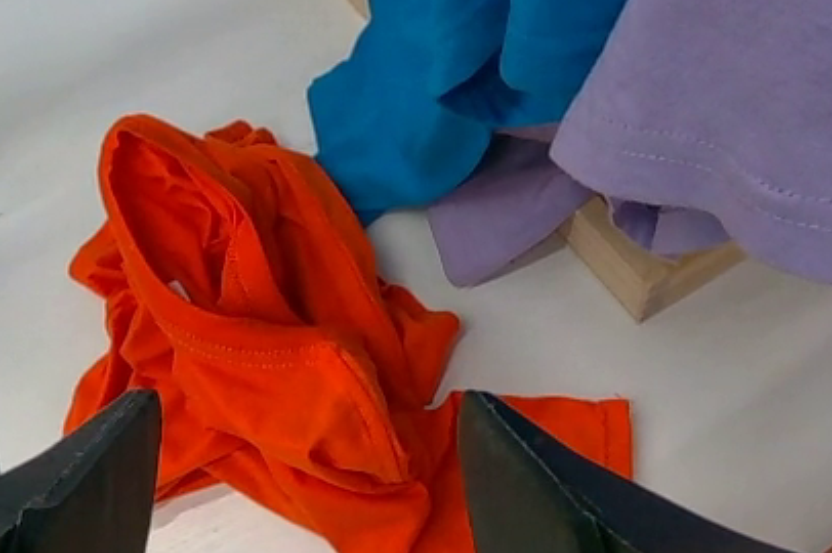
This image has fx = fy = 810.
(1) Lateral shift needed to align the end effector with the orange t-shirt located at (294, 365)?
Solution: 0.010 m to the left.
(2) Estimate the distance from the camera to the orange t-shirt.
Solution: Roughly 0.441 m.
